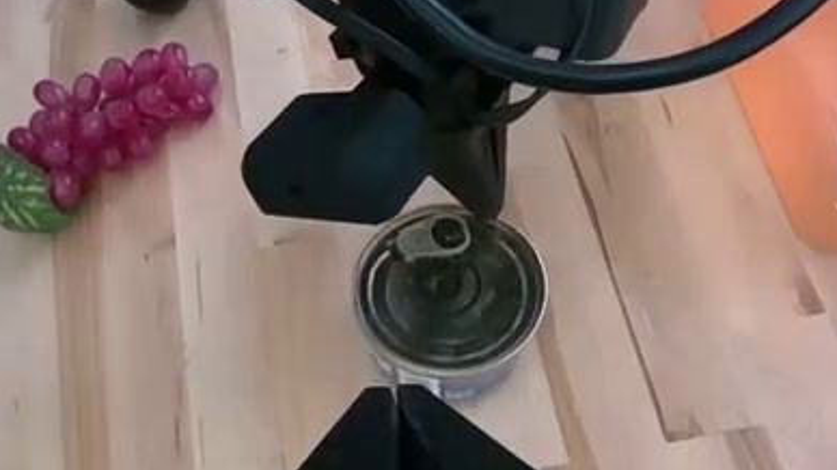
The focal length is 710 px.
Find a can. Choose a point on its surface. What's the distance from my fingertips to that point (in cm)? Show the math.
Where the fingertips would meet: at (407, 428), depth ≈ 10.9 cm
Can: at (451, 285), depth ≈ 30.3 cm
Ahead = object depth - fingertip depth = 30.3 - 10.9 = 19.4 cm
Right of the fingertips ≈ 3.8 cm
Down from the fingertips ≈ -2.8 cm
Straight-line distance = √(ahead² + right² + down²) = √(19.4² + 3.8² + (-2.8)²) = 20.0 cm
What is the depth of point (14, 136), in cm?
38.3
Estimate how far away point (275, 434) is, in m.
0.351
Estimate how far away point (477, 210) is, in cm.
31.4
